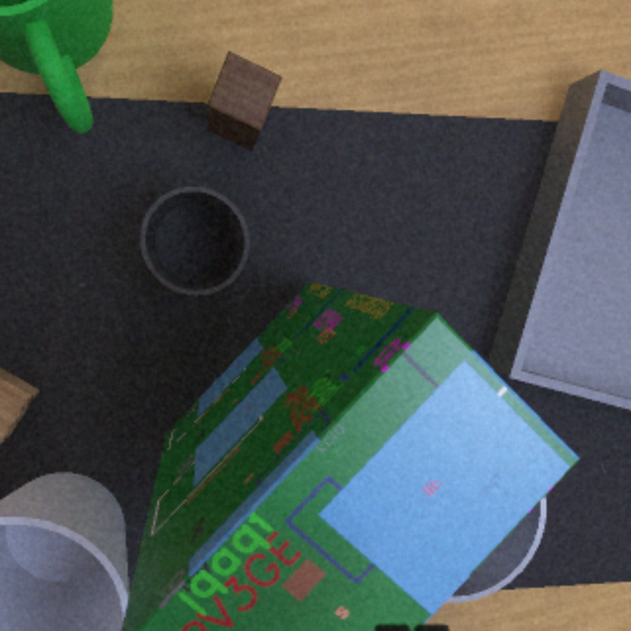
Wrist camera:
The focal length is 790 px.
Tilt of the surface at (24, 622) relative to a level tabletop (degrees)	83
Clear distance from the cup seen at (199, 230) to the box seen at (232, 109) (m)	0.030
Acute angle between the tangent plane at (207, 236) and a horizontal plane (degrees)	0
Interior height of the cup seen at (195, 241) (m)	0.057
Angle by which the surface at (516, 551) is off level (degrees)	89
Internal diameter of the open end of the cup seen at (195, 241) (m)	0.042
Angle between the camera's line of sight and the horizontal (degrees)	81
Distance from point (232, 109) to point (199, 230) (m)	0.083
